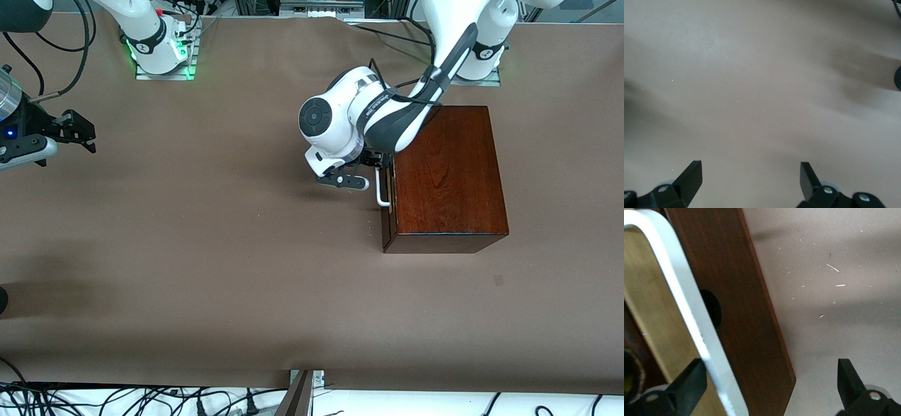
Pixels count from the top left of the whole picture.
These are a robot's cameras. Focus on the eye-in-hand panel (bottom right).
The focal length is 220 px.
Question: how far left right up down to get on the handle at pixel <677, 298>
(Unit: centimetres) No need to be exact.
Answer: 5 cm to the left / 6 cm up

